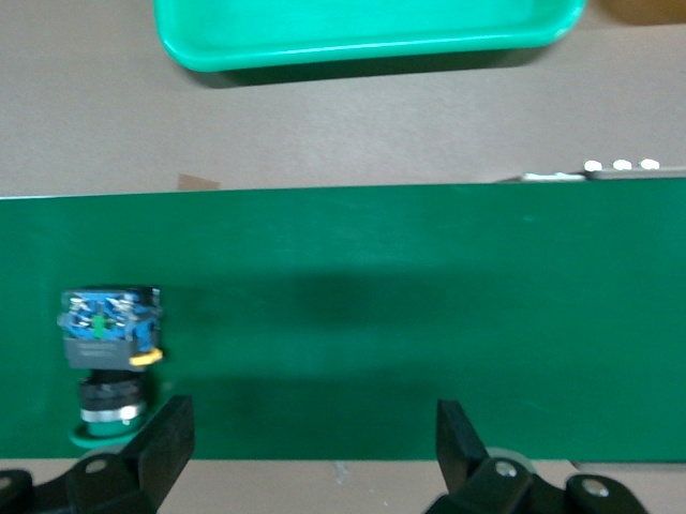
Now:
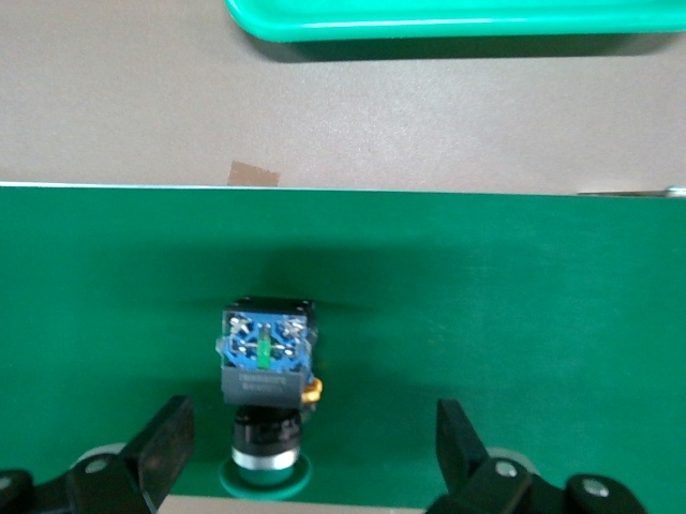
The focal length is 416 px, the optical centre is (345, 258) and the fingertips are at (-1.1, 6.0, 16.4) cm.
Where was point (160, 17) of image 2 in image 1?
[112, 56]
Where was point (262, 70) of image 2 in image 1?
[200, 96]
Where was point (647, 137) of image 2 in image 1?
[530, 134]
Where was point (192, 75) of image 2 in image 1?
[141, 103]
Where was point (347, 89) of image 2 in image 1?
[273, 108]
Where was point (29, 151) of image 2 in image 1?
[5, 174]
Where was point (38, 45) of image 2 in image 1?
[10, 84]
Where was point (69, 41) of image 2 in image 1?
[35, 79]
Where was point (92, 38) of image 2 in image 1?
[55, 76]
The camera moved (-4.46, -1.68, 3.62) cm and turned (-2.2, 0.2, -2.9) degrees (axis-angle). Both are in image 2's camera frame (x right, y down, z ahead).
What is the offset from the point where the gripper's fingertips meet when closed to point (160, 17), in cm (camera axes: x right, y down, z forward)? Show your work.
Match in image 1: (112, 56)
Lens distortion: small
Corrected for the turn = (112, 56) rotated by (2.2, -0.2, 2.9) degrees = (116, 24)
Shift in x = 116 − 160 = -44 px
Pixels from centre = 116 − 345 = -229 px
Depth = (focal length × move right − pixels from centre × move ahead) / shift = (416 × (-4.46) − (-229) × 3.62) / (-44) = (-1855.36 − (-828.98)) / (-44) = -1026.38 / (-44) = 23.3 cm
Right of the camera ≈ -10.6 cm
Down from the camera ≈ -13.7 cm
Offset = (right, down, depth) − fingertips = (-10.6, -13.7, 23.3) − (-1.1, 6.0, 16.4) = (-9.5, -19.7, 6.9) cm
Between the fingers? no
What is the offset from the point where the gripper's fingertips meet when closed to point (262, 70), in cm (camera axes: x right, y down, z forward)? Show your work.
Match in image 1: (200, 96)
Lens distortion: small
Corrected for the turn = (200, 96) rotated by (2.2, -0.2, 2.9) degrees = (205, 70)
Shift in x = 205 − 262 = -57 px
Pixels from centre = 205 − 345 = -140 px
Depth = (focal length × move right − pixels from centre × move ahead) / shift = (416 × (-4.46) − (-140) × 3.62) / (-57) = (-1855.36 − (-506.8)) / (-57) = -1348.56 / (-57) = 23.7 cm
Right of the camera ≈ -4.8 cm
Down from the camera ≈ -10.9 cm
Offset = (right, down, depth) − fingertips = (-4.8, -10.9, 23.7) − (-1.1, 6.0, 16.4) = (-3.7, -16.9, 7.3) cm
Between the fingers? no
